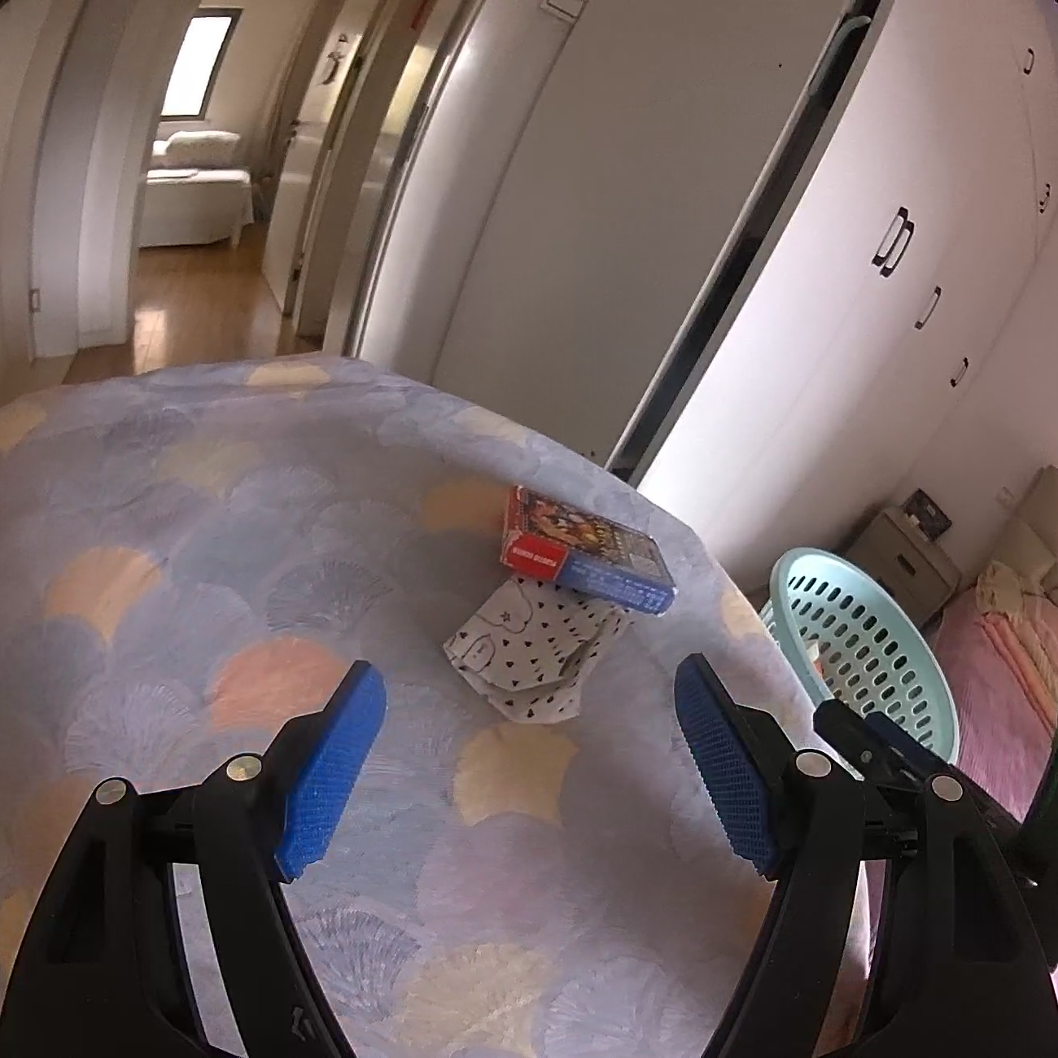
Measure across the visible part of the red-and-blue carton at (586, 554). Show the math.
Real size ≈ 8.9 cm
Opposite edges: (504, 523), (676, 588)
Size in pixels = √((676 − 504)² + (588 − 523)²) = 184 px
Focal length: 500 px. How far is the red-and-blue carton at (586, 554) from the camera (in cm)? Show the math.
Distance from the camera = focal length × real size / size in pixels = 500 × 8.9 / 184 = 24.2 cm
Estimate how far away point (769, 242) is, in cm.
43.7
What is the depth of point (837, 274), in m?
0.542
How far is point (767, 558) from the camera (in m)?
1.429
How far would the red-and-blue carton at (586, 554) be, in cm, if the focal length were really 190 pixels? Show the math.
Distance from the camera = focal length × real size / size in pixels = 190 × 8.9 / 184 = 9.2 cm
